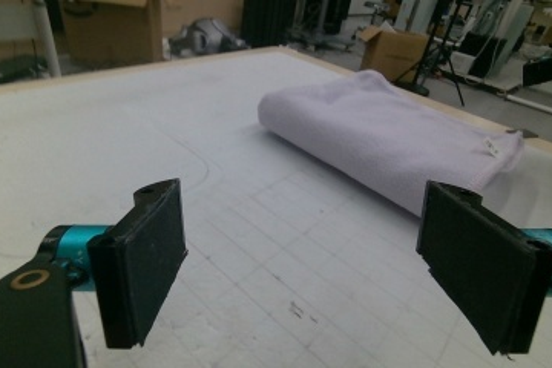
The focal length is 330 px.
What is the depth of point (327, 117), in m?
0.28
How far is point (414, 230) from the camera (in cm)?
23.3
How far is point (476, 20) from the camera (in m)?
2.98
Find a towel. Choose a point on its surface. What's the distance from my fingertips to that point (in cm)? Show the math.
Where the fingertips would meet: at (297, 206), depth ≈ 11.4 cm
Towel: at (381, 131), depth ≈ 27.0 cm
Ahead = object depth − fingertip depth = 27.0 − 11.4 = 15.6 cm
Right of the fingertips ≈ 8.1 cm
Down from the fingertips ≈ -5.0 cm
Straight-line distance = √(ahead² + right² + down²) = √(15.6² + 8.1² + (-5.0)²) = 18.3 cm
